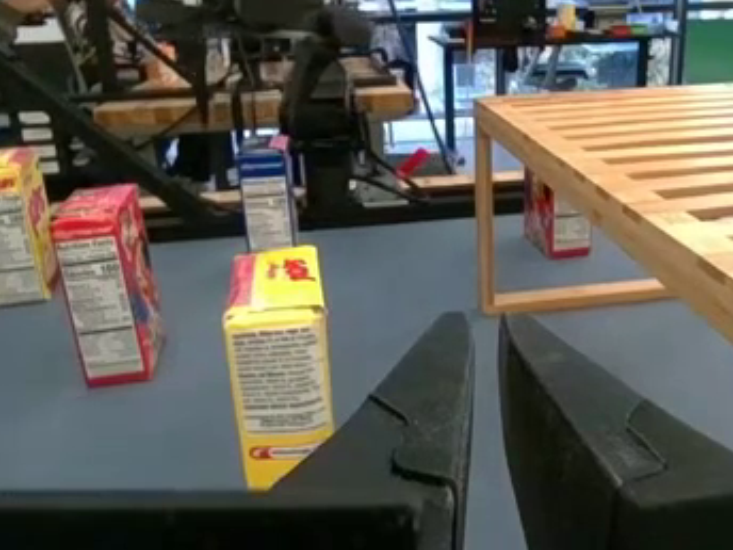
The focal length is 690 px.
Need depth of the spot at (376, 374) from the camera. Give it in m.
0.480 m

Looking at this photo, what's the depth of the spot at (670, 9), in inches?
157.6 in

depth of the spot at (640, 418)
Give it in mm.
69 mm

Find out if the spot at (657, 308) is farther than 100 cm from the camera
No

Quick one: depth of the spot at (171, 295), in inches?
25.0 in

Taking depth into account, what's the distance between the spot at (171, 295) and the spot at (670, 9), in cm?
426.1 cm

